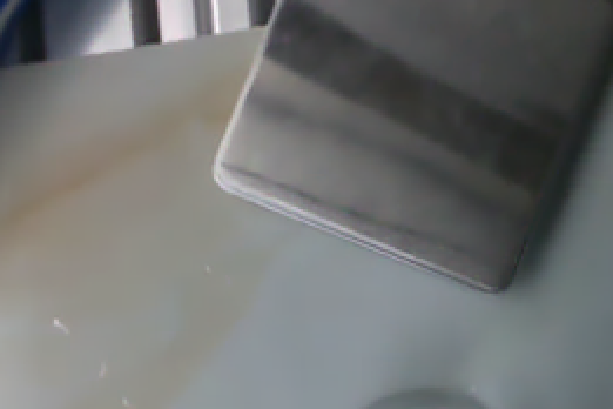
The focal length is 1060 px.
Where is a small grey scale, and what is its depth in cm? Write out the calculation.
Location: (456, 5)
Endpoints: (283, 0), (589, 121)
Size in the image = sqrt((589 - 283)^2 + (121 - 0)^2) = 329 px
Physical size ≈ 10.5 cm
Depth = focal length * physical size / size in the image = 1060 * 10.5 / 329 = 33.8 cm
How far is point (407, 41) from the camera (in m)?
0.34
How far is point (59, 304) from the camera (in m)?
0.36
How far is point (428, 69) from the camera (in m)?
0.34
